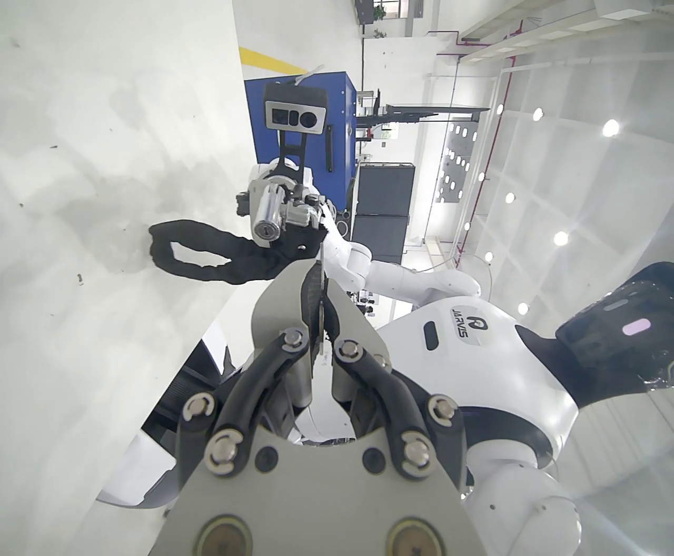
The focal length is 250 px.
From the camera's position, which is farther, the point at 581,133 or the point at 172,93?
the point at 581,133

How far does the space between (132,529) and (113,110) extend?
1.722 meters

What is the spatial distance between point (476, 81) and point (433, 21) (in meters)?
1.659

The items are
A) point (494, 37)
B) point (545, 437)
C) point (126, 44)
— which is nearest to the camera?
point (126, 44)

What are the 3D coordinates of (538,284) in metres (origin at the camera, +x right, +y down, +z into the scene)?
(4.172, 0.046, 4.679)

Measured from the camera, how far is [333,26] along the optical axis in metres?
3.829

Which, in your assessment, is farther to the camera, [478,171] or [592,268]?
[478,171]

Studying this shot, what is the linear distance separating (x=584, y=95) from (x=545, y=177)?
1384mm

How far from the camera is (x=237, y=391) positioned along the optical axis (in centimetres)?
7.4

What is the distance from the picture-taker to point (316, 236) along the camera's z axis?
8.27 inches

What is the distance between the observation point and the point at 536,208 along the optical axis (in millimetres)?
4688

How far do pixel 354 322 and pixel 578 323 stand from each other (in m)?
0.517

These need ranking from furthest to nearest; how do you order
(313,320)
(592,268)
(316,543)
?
(592,268), (313,320), (316,543)

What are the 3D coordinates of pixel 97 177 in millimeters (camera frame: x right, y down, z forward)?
(-239, -111, 253)

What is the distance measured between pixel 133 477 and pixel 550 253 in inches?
242.01

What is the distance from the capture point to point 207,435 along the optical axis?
0.223ft

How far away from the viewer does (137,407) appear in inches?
12.52

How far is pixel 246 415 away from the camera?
6.8cm

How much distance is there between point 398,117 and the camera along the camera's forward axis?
2304 millimetres

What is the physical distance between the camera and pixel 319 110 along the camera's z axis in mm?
249

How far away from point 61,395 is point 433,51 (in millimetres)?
8040

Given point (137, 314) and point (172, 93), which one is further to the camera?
point (172, 93)

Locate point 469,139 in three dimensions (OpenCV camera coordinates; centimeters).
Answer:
(348.7, -338.5, 577.3)
